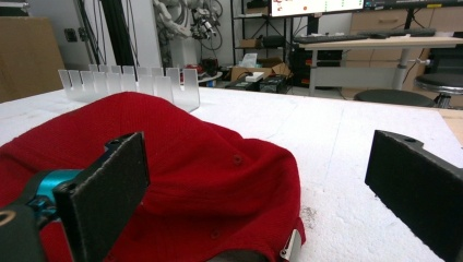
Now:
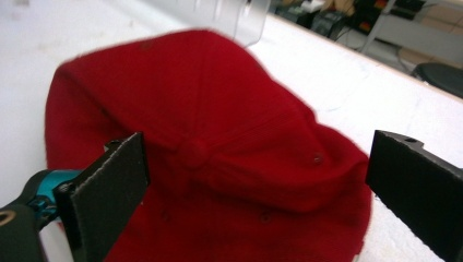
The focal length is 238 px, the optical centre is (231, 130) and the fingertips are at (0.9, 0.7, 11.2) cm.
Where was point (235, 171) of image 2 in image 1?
[166, 187]
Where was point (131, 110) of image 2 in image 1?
[66, 164]
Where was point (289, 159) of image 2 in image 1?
[213, 165]
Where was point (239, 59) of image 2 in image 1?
[152, 102]
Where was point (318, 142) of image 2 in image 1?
[233, 146]
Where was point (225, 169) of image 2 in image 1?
[157, 187]
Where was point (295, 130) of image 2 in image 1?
[209, 141]
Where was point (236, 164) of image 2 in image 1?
[166, 180]
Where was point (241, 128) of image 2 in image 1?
[164, 150]
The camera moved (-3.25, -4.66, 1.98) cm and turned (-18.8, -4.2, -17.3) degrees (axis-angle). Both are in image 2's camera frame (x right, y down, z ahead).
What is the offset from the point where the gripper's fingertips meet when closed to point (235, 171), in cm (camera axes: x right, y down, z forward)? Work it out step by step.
In image 1: (166, 187)
Lens distortion: small
Corrected for the turn = (166, 187) rotated by (18.8, 4.2, 17.3) degrees = (183, 90)
Disparity in y = 90 - 171 = -81 px
Pixels from centre = 90 - 130 = -40 px
Depth = (focal length · move down - pixels from centre · move ahead) / disparity = (238 · (-4.66) - (-40) · 1.98) / (-81) = (-1109.08 - (-79.2)) / (-81) = -1029.88 / (-81) = 12.7 cm
Right of the camera = (x - centre x) · depth / focal length = (235 - 231) · 12.7 / 238 = 0.2 cm
Down from the camera = (y - centre y) · depth / focal length = (171 - 130) · 12.7 / 238 = 2.2 cm
Offset = (right, down, depth) - fingertips = (0.2, 2.2, 12.7) - (0.9, 0.7, 11.2) = (-0.7, 1.5, 1.5) cm
Would closing now pinch that exact spot? no
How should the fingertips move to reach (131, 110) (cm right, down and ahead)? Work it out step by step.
In image 1: (66, 164)
Lens distortion: small
Corrected for the turn = (66, 164) rotated by (18.8, 4.2, 17.3) degrees = (94, 38)
Disparity in y = 38 - 110 = -72 px
Pixels from centre = 38 - 130 = -92 px
Depth = (focal length · move down - pixels from centre · move ahead) / disparity = (238 · (-4.66) - (-92) · 1.98) / (-72) = (-1109.08 - (-182.16)) / (-72) = -926.92 / (-72) = 12.9 cm
Right of the camera = (x - centre x) · depth / focal length = (131 - 231) · 12.9 / 238 = -5.4 cm
Down from the camera = (y - centre y) · depth / focal length = (110 - 130) · 12.9 / 238 = -1.1 cm
Offset = (right, down, depth) - fingertips = (-5.4, -1.1, 12.9) - (0.9, 0.7, 11.2) = (-6.3, -1.8, 1.7) cm
Would closing now pinch that exact spot? no
